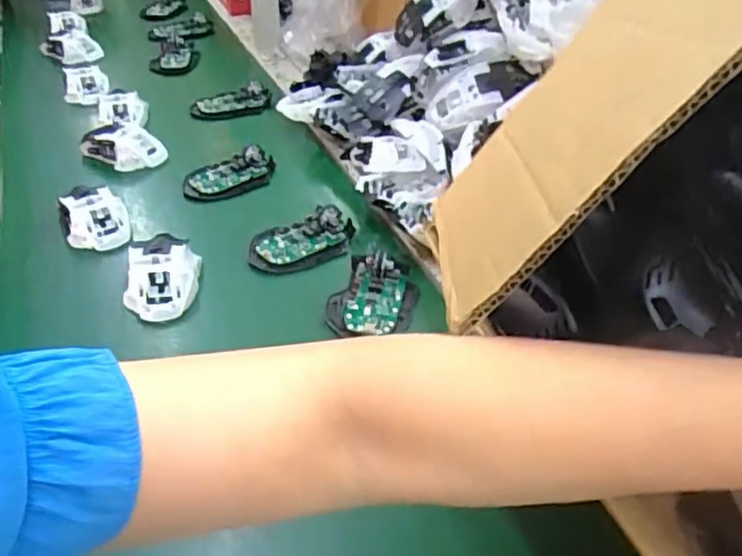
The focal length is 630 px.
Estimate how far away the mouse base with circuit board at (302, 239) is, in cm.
64.8
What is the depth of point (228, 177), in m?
0.739
